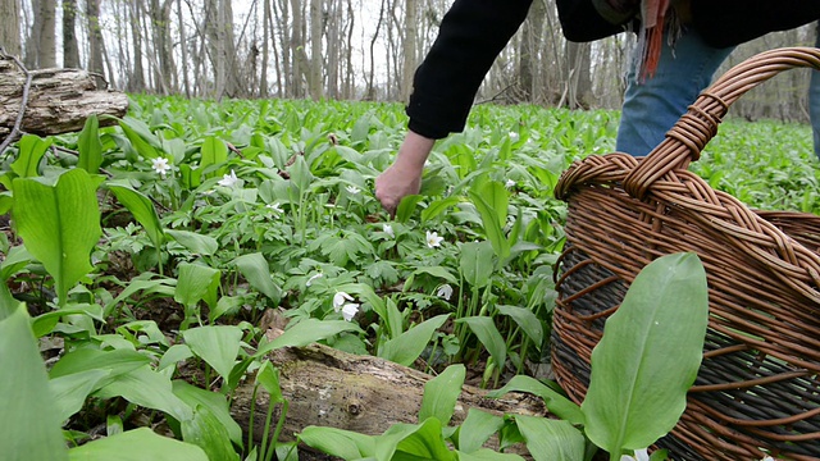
The real-world width of the green leaf at pixel <646, 356> is close to eight centimetres.
